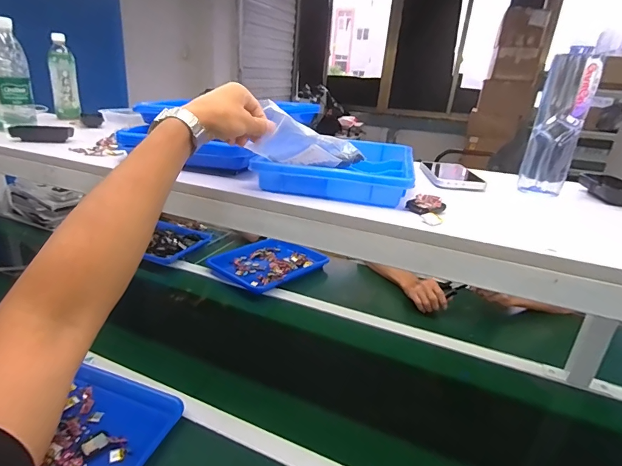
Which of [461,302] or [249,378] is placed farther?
[249,378]

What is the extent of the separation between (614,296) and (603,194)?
0.872ft

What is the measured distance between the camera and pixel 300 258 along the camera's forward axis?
1211 mm

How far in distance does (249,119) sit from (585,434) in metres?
0.90

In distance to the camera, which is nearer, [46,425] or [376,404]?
[46,425]

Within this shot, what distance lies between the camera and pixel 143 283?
142.4 centimetres

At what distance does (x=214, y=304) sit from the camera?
136.6 centimetres

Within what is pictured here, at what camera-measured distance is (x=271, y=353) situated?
4.217 feet

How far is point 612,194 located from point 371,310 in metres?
0.68

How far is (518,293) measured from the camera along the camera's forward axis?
43.6 cm

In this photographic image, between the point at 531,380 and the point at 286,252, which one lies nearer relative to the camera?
the point at 531,380

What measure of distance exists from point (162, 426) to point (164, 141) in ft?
1.58

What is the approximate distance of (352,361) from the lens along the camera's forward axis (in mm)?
1239

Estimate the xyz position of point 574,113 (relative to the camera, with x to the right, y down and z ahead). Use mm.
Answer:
(368, -168, 575)

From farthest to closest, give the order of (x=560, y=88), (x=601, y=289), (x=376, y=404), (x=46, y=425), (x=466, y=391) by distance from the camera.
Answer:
(x=376, y=404) → (x=466, y=391) → (x=560, y=88) → (x=601, y=289) → (x=46, y=425)

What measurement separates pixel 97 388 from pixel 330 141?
60.4 cm

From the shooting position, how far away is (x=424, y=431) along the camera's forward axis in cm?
110.8

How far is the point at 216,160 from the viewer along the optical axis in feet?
1.96

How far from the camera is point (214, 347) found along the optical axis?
1.33 m

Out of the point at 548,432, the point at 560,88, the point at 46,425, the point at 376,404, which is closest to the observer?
the point at 46,425

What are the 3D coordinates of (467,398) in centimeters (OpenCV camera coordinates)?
(40.5, 43.2, 104.9)

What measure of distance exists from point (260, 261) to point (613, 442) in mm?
891

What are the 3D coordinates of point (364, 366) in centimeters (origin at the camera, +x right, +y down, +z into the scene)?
(16.3, 41.4, 122.0)
